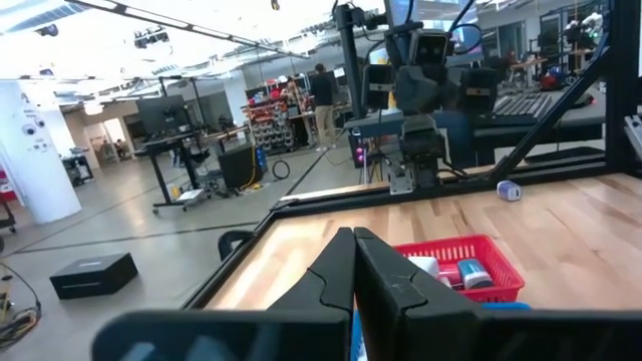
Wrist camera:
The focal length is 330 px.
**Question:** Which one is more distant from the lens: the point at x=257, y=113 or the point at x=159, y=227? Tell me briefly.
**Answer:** the point at x=257, y=113

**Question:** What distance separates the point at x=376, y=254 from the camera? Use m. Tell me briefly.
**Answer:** About 0.08 meters.

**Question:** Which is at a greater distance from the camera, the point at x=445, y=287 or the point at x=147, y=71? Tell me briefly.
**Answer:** That would be the point at x=147, y=71.

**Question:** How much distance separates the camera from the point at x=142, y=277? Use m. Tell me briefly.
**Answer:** I'd estimate 2.52 meters.

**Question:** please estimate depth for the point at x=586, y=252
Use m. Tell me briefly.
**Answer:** Its depth is about 0.42 meters.

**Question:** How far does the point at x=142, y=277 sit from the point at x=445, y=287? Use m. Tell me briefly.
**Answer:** Just about 2.94 meters.

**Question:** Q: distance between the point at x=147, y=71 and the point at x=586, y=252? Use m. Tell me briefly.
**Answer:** Just about 5.61 meters.

